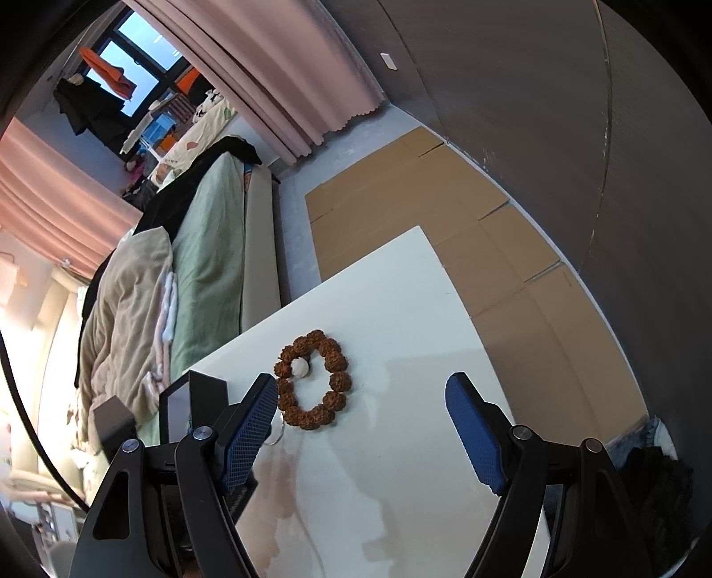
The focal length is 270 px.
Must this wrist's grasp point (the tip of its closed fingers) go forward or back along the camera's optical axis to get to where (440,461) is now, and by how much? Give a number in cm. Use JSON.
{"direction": "forward", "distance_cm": 4.1}

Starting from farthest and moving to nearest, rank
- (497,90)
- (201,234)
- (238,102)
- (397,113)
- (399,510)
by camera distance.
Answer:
(397,113) > (238,102) > (201,234) > (497,90) > (399,510)

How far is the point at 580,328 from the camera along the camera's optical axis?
485 mm

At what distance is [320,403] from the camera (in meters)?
0.242

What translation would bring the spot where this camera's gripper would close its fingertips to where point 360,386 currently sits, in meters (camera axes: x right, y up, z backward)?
(0.000, -0.033, -0.101)

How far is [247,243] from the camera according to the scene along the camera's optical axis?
83.0cm

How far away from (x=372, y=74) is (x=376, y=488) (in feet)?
5.596

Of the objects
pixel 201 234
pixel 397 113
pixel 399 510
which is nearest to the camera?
pixel 399 510

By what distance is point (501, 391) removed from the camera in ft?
0.550

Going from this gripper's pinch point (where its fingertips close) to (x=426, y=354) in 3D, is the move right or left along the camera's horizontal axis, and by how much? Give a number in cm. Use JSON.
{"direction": "right", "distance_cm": 5.2}

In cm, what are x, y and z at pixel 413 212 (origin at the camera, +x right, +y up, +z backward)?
(17.9, 31.7, -87.7)

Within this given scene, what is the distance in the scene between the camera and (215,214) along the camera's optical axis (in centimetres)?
74.1

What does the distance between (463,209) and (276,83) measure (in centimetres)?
114.0

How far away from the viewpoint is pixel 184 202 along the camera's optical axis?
86.5cm

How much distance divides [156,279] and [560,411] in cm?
102.1

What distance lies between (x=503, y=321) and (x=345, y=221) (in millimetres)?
697

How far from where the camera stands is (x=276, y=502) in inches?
8.60

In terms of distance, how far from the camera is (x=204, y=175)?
956 millimetres

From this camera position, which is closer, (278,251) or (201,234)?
(201,234)

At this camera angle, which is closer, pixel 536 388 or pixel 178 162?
pixel 536 388

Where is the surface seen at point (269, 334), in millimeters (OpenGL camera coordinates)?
(-109, -34, -317)

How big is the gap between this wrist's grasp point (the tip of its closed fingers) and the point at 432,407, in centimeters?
9.0

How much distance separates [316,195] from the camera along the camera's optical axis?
1.226 m

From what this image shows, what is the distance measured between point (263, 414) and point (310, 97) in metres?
1.563

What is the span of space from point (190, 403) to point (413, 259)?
0.941 feet

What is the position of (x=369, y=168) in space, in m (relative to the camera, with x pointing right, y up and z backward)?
(0.043, 0.611, -1.107)

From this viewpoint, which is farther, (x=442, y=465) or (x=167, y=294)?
(x=167, y=294)
